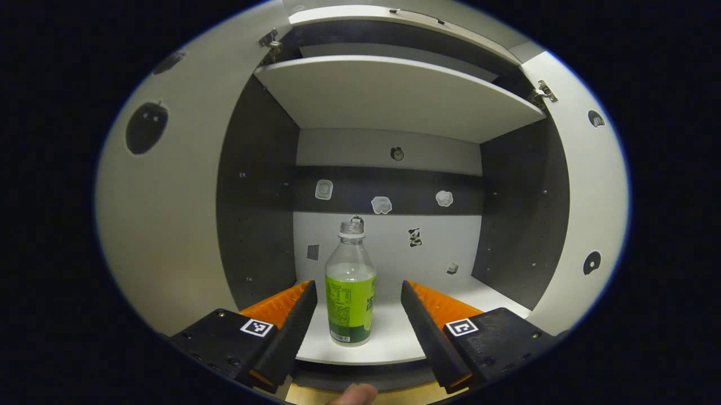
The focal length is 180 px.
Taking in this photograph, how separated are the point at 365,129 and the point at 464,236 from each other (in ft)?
1.25

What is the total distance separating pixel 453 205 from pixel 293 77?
434 millimetres

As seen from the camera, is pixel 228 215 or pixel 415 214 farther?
pixel 415 214

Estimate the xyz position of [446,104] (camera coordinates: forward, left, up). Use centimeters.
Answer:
(24.2, -15.1, 20.0)

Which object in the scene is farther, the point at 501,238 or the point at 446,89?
the point at 501,238

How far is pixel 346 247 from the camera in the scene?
19.2 centimetres

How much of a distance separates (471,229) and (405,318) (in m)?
0.29

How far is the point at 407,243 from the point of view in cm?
38.9

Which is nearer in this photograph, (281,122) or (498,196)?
(281,122)

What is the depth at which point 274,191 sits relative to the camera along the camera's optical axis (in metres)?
0.28

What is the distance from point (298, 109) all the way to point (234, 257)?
30.8 centimetres

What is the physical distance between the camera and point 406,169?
1.272ft

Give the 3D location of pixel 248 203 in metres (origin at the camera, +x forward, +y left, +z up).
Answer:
(0.200, 0.143, 0.002)

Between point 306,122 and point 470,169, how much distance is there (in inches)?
16.44

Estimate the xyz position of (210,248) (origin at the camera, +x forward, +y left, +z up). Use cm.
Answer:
(11.3, 13.1, -4.4)

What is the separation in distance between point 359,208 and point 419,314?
0.998ft

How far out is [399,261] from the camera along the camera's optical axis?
0.39 metres

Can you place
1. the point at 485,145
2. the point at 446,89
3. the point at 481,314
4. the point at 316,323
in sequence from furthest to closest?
1. the point at 485,145
2. the point at 316,323
3. the point at 446,89
4. the point at 481,314

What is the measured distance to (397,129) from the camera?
14.96 inches

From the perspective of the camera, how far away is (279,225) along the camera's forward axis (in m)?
0.31

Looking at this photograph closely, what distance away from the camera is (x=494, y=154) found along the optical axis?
0.34 m

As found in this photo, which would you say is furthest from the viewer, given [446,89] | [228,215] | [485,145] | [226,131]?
[485,145]

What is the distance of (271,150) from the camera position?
0.844ft
